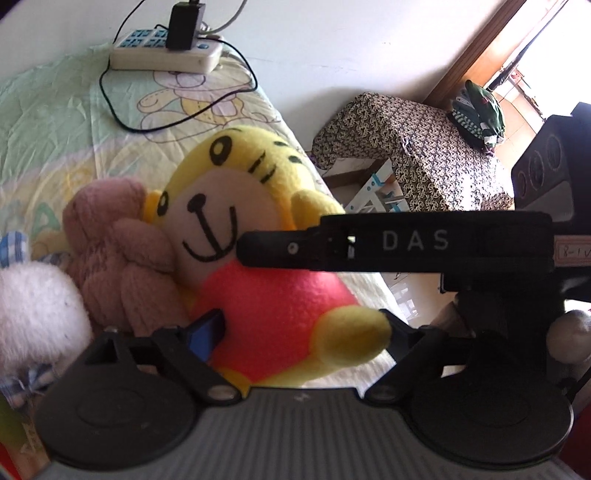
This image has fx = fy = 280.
> From this vantage point, how far off is the black charger at (185, 27)? Use a full sentence.
The black charger at (185, 27) has a depth from the camera of 23.8 centimetres.
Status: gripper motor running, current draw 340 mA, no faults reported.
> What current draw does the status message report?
The reported current draw is 340 mA.
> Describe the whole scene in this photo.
A black gripper is reaching toward soft toys lying on a bed with a cartoon-print sheet. A power strip with a black cable sits near the wall at the back of the bed. To the right, something draped in patterned cloth stands near a bright opening.
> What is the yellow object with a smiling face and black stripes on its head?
It is a plush toy that looks like a cartoon tiger.
> What distance separates the pink-red belly at (266, 295) from the camera? Use a full sentence.
The pink-red belly at (266, 295) has a depth from the camera of 12.1 centimetres.
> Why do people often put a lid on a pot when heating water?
A lid keeps heat and steam in, so the water heats up faster.
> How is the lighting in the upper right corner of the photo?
Very bright and overexposed.
